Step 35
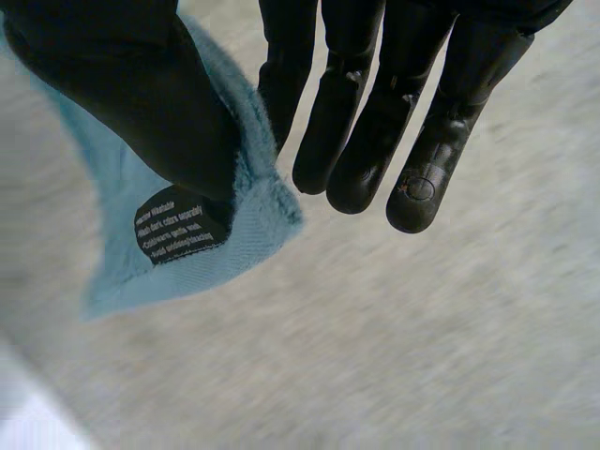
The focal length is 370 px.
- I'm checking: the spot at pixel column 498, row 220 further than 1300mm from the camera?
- Nope.
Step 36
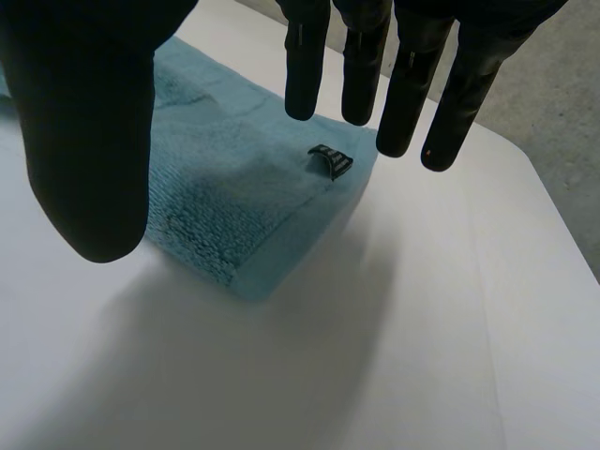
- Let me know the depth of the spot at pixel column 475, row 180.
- 382mm.
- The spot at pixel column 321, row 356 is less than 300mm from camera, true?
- Yep.
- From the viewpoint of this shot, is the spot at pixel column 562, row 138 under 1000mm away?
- Yep.
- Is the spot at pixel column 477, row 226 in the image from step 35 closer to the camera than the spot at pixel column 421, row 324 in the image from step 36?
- Nope.
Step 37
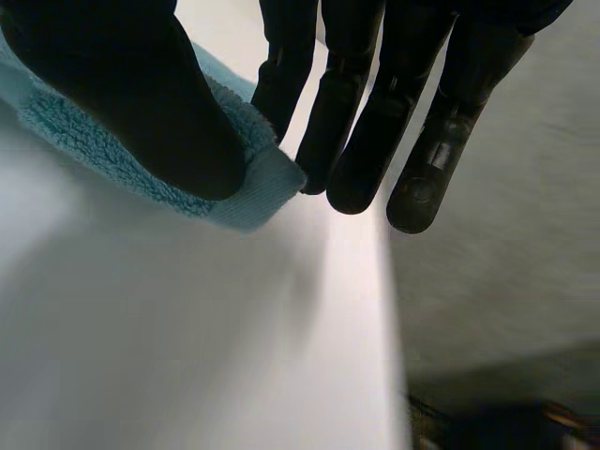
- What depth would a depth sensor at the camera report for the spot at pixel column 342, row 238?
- 250mm.
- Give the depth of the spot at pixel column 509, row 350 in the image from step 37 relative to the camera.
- 919mm.
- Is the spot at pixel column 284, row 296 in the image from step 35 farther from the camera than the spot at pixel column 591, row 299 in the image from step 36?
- Yep.
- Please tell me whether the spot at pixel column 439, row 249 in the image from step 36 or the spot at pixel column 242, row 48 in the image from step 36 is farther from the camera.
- The spot at pixel column 242, row 48 in the image from step 36.
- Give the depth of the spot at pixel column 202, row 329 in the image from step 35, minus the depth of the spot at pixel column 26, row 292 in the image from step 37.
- 474mm.
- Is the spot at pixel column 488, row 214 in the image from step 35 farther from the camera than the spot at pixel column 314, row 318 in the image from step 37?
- Yep.
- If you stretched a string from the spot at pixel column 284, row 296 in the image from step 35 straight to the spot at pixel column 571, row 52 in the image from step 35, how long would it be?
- 656mm.
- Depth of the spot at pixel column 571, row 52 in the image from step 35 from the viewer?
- 644mm.
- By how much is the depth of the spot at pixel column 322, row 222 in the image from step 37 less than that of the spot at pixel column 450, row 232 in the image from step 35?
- 379mm.
